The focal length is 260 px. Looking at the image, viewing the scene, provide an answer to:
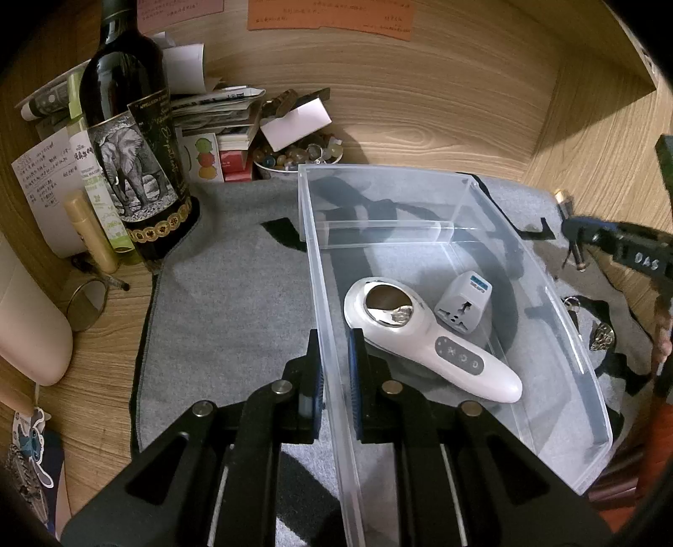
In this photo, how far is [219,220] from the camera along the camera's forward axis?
9.20 inches

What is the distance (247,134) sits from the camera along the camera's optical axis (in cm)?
21.1

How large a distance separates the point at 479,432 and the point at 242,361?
151 mm

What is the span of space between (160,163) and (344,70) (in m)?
0.25

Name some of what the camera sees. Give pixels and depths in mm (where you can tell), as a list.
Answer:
- white plug adapter (463, 303): 168 mm
- clear plastic bin (324, 269)
- dark wine bottle (131, 139)

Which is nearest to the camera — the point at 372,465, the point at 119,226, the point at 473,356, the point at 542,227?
the point at 372,465

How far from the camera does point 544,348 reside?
0.439 feet

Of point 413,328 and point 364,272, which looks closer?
point 413,328

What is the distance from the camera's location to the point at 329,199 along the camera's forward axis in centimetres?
21.0

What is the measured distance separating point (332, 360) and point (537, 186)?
53.9 centimetres

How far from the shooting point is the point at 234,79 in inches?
9.36

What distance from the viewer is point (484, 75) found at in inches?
10.34

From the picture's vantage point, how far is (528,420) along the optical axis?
0.455 feet

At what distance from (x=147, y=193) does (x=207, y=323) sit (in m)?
0.11

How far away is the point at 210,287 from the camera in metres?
0.19

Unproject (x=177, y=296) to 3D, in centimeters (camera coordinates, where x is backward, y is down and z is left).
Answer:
(-18.1, 1.9, 13.0)

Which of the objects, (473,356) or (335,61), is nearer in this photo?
(473,356)

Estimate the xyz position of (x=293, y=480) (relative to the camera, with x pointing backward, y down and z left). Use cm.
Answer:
(-11.2, 12.0, 2.5)
